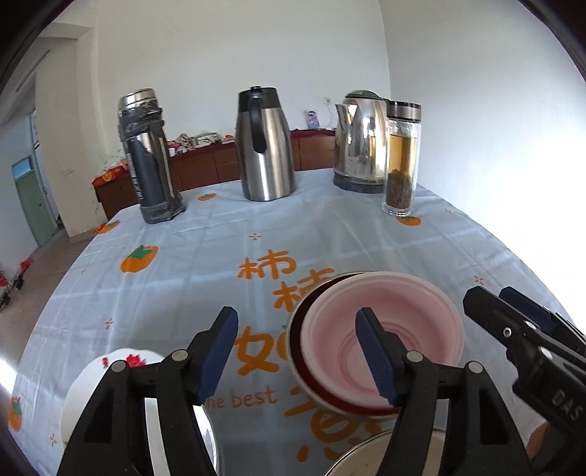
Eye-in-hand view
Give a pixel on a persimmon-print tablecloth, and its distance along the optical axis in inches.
(183, 278), 11.7 inches
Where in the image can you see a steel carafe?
(264, 147)
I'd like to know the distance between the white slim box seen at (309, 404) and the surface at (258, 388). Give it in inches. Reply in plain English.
I can't spot any white slim box.
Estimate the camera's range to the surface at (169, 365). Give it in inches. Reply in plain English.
2.6 inches.
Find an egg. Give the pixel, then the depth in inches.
I don't see any egg in this image.
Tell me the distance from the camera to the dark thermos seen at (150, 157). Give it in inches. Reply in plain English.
Looks like 15.5 inches.
